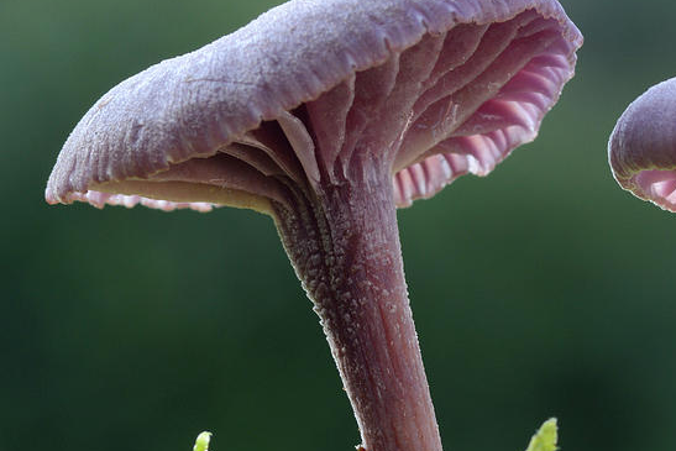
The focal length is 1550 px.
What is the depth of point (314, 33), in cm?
9.2
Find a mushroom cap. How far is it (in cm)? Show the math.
Position in the image: (335, 93)
Endpoints: (53, 171), (576, 30)
Apparent span = sqrt((576 - 53)**2 + (171 - 30)**2) = 542 px
True span ~ 3.5 cm
Depth = focal length * true span / apparent span = 1550 * 3.5 / 542 = 10.0 cm
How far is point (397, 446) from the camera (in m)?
0.104
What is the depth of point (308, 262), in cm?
10.8
